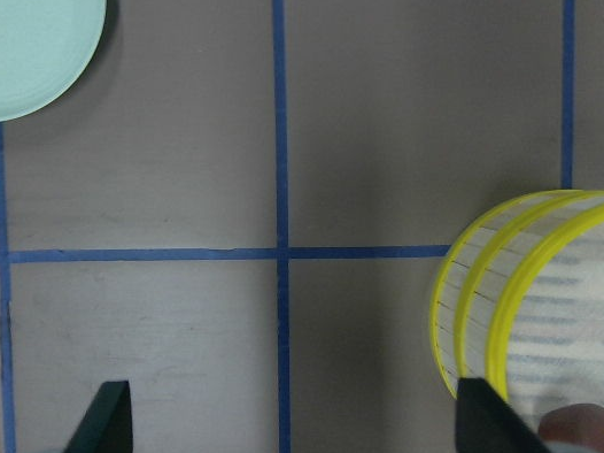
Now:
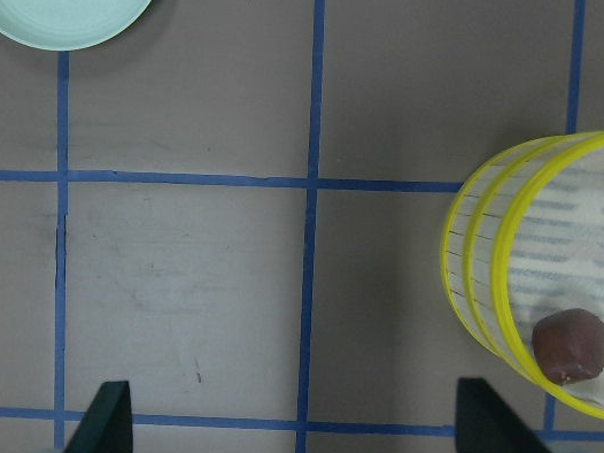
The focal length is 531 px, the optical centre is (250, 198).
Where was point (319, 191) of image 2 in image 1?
[291, 261]
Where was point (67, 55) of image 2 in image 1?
[0, 126]
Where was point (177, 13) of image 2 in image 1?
[122, 71]
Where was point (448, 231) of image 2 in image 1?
[436, 302]
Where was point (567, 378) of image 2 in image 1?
out of view
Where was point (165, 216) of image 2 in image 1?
[120, 298]
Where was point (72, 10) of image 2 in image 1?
[5, 75]
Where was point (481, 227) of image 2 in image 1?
[473, 308]
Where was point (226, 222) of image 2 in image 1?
[189, 301]
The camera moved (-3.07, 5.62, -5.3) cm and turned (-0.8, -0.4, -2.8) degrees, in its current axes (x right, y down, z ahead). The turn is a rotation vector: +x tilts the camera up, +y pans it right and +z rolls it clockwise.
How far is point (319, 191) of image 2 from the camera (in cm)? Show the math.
Same point in image 1: (291, 261)
Lens distortion: small
Corrected for the turn = (291, 261) rotated by (0.8, 0.4, 2.8) degrees = (292, 256)
Parallax in y = 256 − 191 = 65 px
Pixels from centre = 256 − 198 = 58 px
Depth = (focal length × move down − pixels from centre × move ahead) ÷ parallax = (531 × 5.62 − 58 × (-5.3)) ÷ 65 = (2984.22 − (-307.4)) ÷ 65 = 3291.62 ÷ 65 = 50.6 cm
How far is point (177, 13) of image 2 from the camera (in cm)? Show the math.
Same point in image 1: (122, 71)
Lens distortion: small
Corrected for the turn = (122, 71) rotated by (0.8, 0.4, 2.8) degrees = (132, 57)
Parallax in x = 132 − 177 = -45 px
Pixels from centre = 132 − 250 = -118 px
Depth = (focal length × move right − pixels from centre × move ahead) ÷ parallax = (531 × (-3.07) − (-118) × (-5.3)) ÷ (-45) = (-1630.17 − 625.4) ÷ (-45) = -2255.57 ÷ (-45) = 50.1 cm
